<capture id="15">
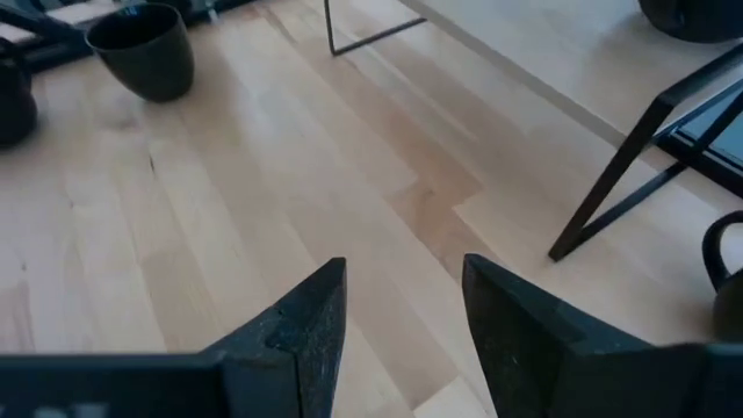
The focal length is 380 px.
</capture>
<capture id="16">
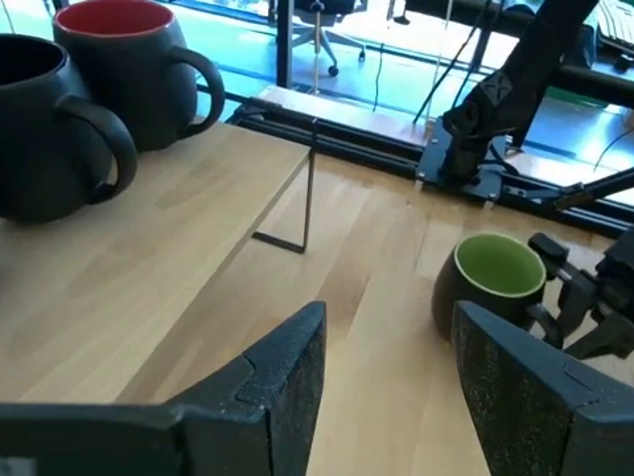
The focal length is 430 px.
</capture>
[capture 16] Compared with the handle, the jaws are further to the right in the image.
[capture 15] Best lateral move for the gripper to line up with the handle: right.
